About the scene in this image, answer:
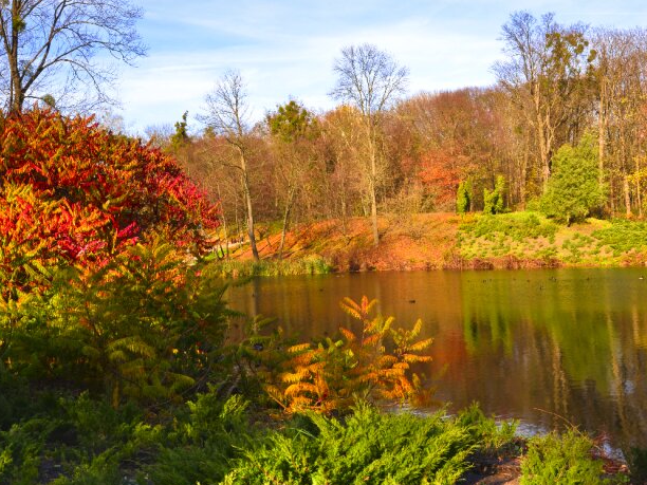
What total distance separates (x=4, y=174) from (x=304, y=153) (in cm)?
3310

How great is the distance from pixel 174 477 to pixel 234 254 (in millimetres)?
31698

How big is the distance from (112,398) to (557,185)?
27.6 m

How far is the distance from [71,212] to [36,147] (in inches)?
44.7

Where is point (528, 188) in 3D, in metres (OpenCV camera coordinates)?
(12.67, -3.34, 39.97)

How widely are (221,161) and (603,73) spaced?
21418 millimetres

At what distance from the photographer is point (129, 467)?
14.6 feet

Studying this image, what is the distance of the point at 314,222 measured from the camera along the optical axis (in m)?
37.8

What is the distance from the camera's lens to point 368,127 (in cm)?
3258

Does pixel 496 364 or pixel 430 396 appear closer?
pixel 430 396

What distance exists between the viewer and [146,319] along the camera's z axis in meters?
5.68

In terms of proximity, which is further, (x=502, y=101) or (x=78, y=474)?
(x=502, y=101)

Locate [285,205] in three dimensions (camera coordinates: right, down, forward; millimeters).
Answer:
(-2011, -2017, 35363)

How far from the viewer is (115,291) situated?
17.9ft

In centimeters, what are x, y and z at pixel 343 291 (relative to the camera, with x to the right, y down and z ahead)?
(64, 154, 2096)

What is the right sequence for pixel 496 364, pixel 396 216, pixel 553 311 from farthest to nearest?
pixel 396 216 > pixel 553 311 > pixel 496 364

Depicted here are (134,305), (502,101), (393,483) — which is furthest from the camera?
(502,101)

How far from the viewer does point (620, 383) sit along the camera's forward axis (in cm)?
813

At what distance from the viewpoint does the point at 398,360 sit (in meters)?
6.44

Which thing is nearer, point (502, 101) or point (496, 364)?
point (496, 364)

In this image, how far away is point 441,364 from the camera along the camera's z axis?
971 centimetres

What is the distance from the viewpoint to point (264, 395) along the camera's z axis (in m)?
6.12

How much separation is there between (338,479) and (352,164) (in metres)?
36.1
